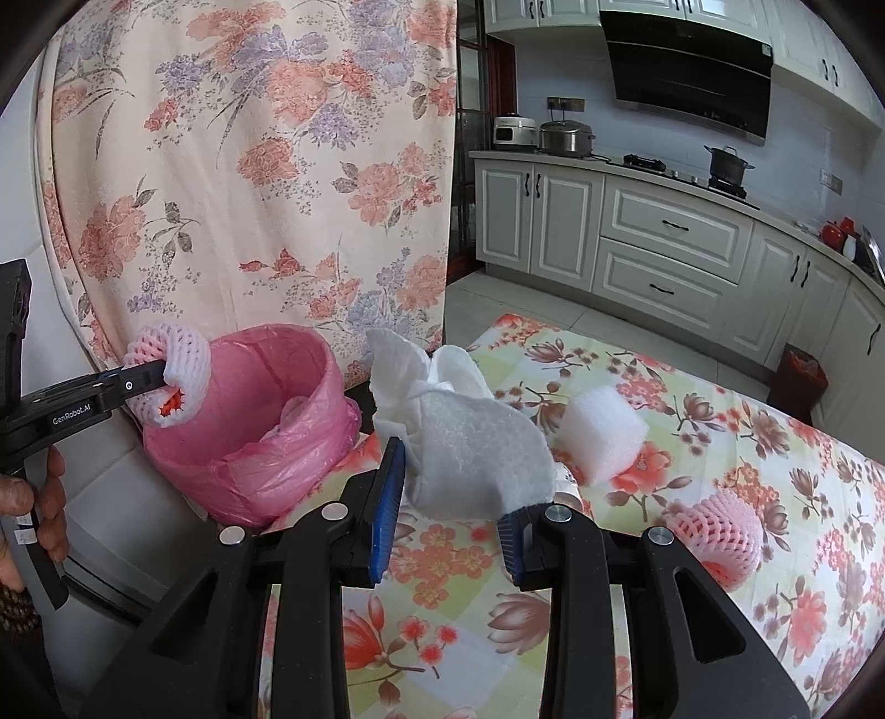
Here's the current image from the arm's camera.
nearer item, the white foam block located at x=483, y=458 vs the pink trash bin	The white foam block.
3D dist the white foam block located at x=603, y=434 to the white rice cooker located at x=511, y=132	1954 mm.
